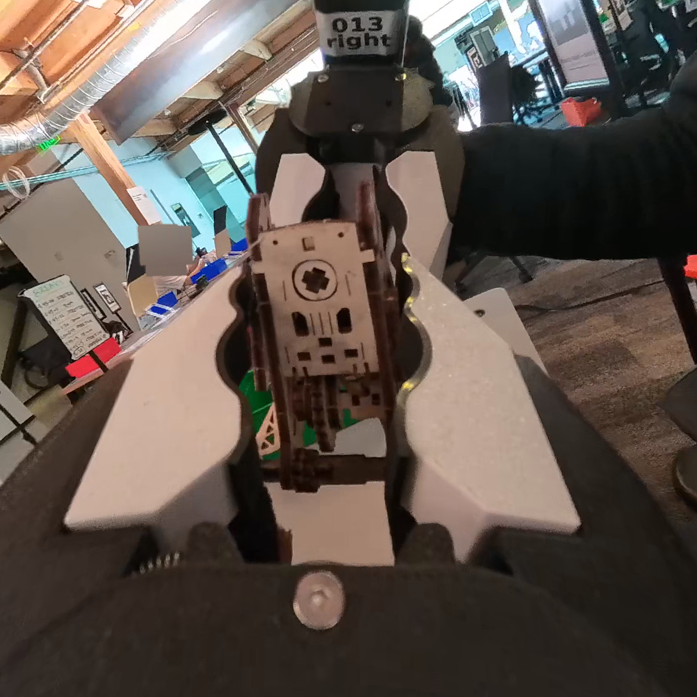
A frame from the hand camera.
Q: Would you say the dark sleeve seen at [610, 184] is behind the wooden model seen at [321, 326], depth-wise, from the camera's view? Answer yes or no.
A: Yes.
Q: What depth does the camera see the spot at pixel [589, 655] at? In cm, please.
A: 5.0 cm.
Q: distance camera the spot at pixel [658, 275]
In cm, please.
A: 176.0 cm.
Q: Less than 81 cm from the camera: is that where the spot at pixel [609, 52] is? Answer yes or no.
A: Yes.
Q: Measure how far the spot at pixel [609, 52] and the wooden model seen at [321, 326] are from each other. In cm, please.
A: 70.6 cm.
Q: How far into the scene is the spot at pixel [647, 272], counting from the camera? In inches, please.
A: 71.4 in.
